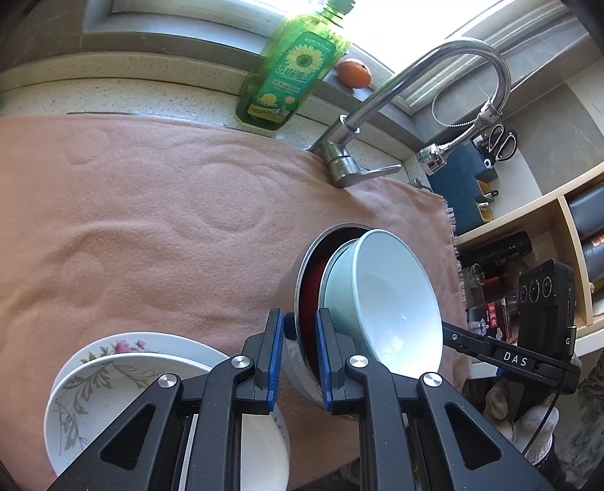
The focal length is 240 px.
(1) Need depth of the cloth seen at (147, 228) from the camera. (Use "unknown" if it's out of view.)
Solution: Approx. 18.1cm.
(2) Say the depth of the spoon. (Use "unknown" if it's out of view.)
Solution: unknown
(3) Farther one, the metal bowl or the spot at (454, 375)? (Use "unknown" if it's out of view.)
Solution: The spot at (454, 375).
